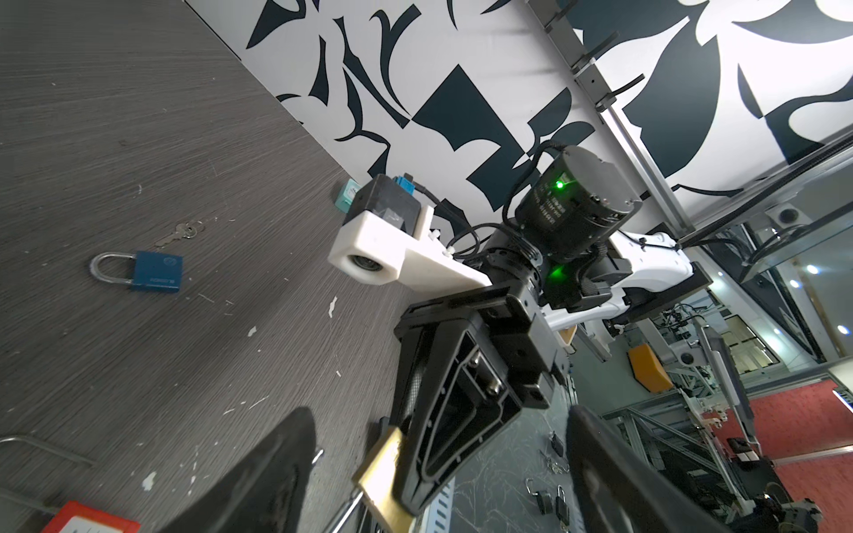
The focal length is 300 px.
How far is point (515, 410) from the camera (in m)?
0.17
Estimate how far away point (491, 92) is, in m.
0.57
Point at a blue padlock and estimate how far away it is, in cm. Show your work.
Position in the image: (158, 269)
Edge pixels: (134, 289), (137, 251)
Size in pixels = √((137 − 134)² + (289 − 251)²) = 38 px
True size ≈ 3.5 cm
Depth = focal length × true size ÷ size in pixels = 300 × 3.5 ÷ 38 = 27.6 cm
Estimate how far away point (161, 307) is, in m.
0.29
